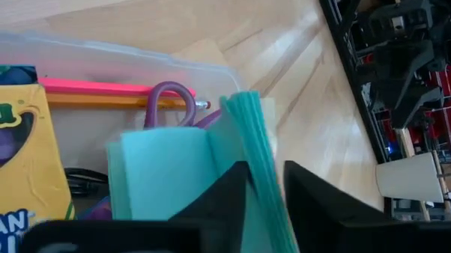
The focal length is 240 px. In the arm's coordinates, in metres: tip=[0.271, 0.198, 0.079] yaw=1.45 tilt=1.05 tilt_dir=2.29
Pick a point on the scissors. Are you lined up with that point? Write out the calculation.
Scissors: at (171, 99)
Going straight down, the gripper lands at: (210, 176)
Gap right in the picture ≈ 0.003 m
Gap up in the picture ≈ 0.062 m
Picture right, in the arm's axes = (cos(yaw), sin(yaw)) = (cos(1.45), sin(1.45)) = (0.121, 0.993)
Picture up, in the arm's axes = (-sin(yaw), cos(yaw)) = (-0.993, 0.121)
Move = gap right · picture right + gap up · picture up = 0.003 · (0.121, 0.993) + 0.062 · (-0.993, 0.121) = (-0.061, 0.010) m
New position = tip + move = (0.271, 0.198) + (-0.061, 0.010) = (0.210, 0.208) m
Length of the move = √((-0.061)² + 0.010²) = 0.062 m
Lined up (within 0.02 m)? 0.062 ≥ 0.02, so no
